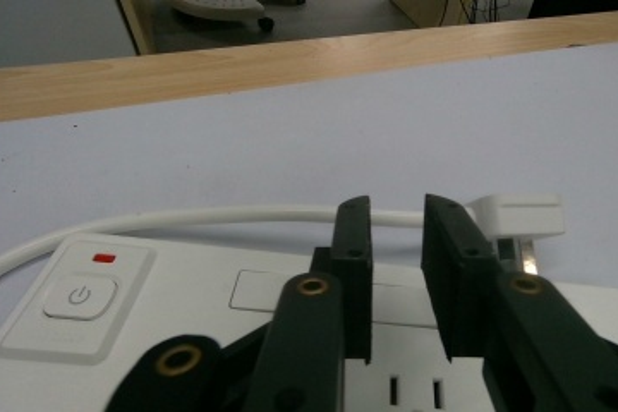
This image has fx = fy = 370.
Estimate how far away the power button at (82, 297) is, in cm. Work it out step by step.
Physical size: about 1.8 cm
Edge pixels: (47, 297), (112, 297)
Apparent size = 112 - 47 = 65 px
Distance from the camera = focal length * physical size / apparent size = 370 * 1.8 / 65 = 10.2 cm
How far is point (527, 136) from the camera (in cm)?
23.2
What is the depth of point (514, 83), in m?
0.271
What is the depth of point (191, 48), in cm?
139.5
